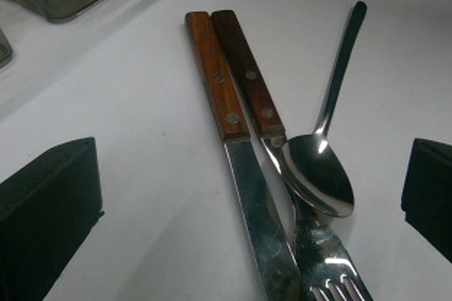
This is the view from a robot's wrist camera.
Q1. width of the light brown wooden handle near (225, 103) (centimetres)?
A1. 1.4

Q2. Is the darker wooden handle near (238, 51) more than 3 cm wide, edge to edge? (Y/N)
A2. N.

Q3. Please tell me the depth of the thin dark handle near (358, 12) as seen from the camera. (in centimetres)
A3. 22.5

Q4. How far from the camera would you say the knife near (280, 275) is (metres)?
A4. 0.113

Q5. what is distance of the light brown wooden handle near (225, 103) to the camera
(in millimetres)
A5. 155

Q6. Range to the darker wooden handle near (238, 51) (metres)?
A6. 0.179

